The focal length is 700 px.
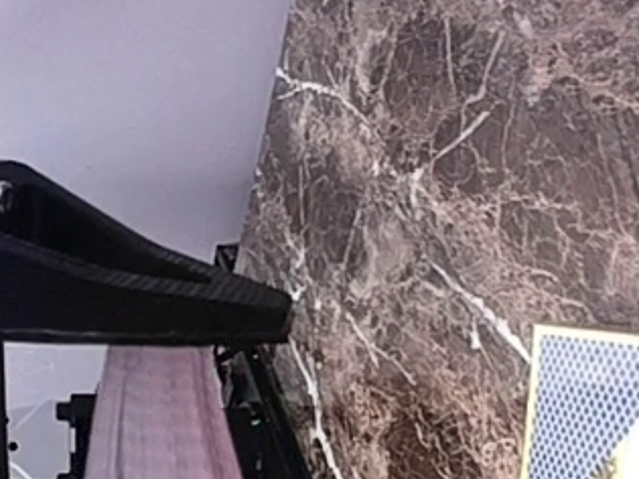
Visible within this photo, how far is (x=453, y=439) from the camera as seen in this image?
11.59 inches

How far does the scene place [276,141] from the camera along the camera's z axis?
51.9cm

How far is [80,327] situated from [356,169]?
30.3 centimetres

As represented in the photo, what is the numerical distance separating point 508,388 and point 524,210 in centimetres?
6.9

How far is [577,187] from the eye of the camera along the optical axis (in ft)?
0.78

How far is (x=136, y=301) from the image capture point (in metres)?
0.11

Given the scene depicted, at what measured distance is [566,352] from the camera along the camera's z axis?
21.0 cm

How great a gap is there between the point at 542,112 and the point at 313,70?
0.768ft

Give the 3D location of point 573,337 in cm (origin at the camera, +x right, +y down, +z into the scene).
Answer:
(8.1, 2.9, 20.9)

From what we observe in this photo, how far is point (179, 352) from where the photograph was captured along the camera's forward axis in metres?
0.11

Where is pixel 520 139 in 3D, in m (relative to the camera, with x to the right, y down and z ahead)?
(0.080, -0.040, 0.267)

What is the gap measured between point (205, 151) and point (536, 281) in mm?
390

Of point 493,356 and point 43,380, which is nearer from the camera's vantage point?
point 493,356

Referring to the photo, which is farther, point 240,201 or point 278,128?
point 240,201

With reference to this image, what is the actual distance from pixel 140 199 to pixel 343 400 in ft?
0.95

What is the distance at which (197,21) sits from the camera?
20.86 inches

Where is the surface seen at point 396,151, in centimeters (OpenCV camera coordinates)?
(4.0, -4.5, 35.6)

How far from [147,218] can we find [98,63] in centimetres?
14.9

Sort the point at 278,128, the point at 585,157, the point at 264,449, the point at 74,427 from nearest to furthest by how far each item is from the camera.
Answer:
the point at 585,157, the point at 74,427, the point at 264,449, the point at 278,128

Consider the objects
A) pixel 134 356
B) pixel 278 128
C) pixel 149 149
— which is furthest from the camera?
pixel 149 149

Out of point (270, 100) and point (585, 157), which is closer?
point (585, 157)

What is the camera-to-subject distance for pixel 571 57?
0.788 feet

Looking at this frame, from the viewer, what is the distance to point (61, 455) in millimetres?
399
